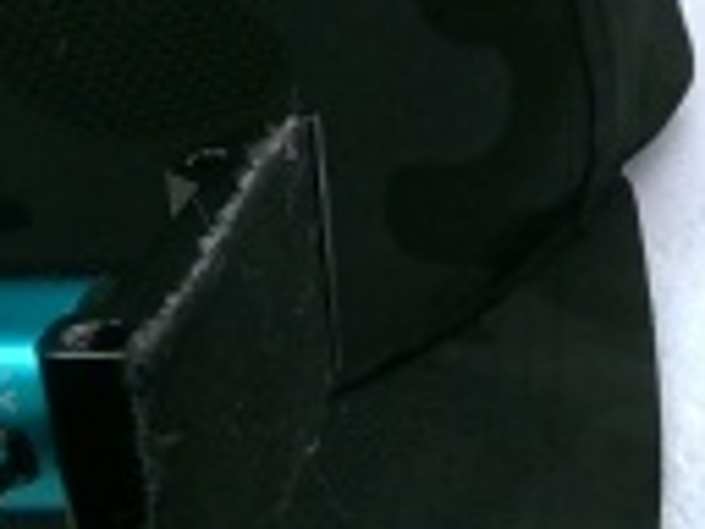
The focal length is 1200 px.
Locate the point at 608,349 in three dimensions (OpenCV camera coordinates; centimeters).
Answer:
(4.3, 1.4, 19.9)

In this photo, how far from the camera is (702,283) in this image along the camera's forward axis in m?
0.208

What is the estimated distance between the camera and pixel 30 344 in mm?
84

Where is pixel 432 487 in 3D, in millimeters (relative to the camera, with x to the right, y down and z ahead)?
(13, 33, 185)

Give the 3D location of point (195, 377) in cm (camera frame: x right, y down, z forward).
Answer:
(-1.0, 0.7, 8.3)

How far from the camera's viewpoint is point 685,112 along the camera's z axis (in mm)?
245

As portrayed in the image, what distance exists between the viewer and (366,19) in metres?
0.182

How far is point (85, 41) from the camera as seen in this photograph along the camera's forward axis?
0.176m

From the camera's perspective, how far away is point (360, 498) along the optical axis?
0.612 feet

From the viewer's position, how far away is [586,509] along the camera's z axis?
17.7cm

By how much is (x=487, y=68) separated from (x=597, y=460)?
0.208ft

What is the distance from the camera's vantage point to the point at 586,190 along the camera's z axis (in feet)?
0.681

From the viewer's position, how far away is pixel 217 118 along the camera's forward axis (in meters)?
0.183
